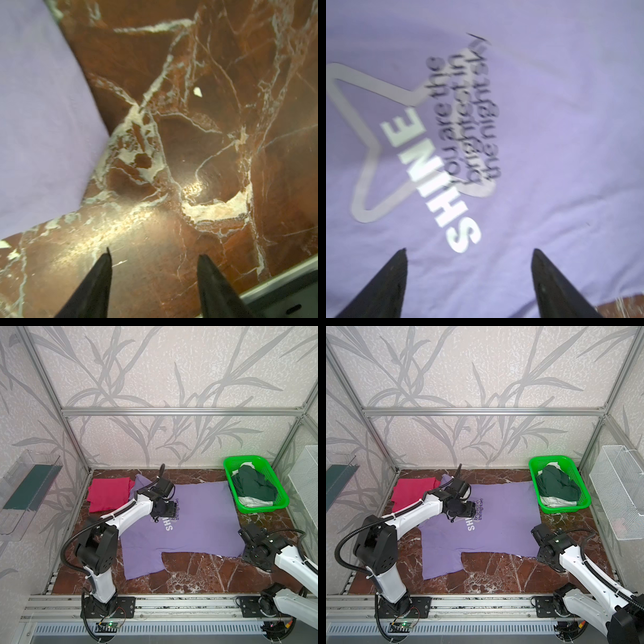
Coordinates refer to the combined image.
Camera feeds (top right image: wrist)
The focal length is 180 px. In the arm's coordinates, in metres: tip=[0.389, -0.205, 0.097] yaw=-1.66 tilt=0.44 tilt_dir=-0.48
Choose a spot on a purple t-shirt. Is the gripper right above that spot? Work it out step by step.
Purple t-shirt: at (587, 138)
Going straight down, the gripper lands at: (451, 205)
Offset right in the picture ~ 0.158 m
Offset up in the picture ~ 0.065 m
Picture right, in the arm's axes = (cos(yaw), sin(yaw)) = (cos(-1.66), sin(-1.66)) = (-0.089, -0.996)
Picture up, in the arm's axes = (-sin(yaw), cos(yaw)) = (0.996, -0.089)
Move = offset right * picture right + offset up * picture up = 0.158 * (-0.089, -0.996) + 0.065 * (0.996, -0.089) = (0.051, -0.163) m
Target = tip + move = (0.389, -0.205) + (0.051, -0.163) = (0.440, -0.368) m
Length of the move = sqrt(0.051**2 + (-0.163)**2) = 0.171 m
Lined up (within 0.02 m)? 0.171 >= 0.02, so no
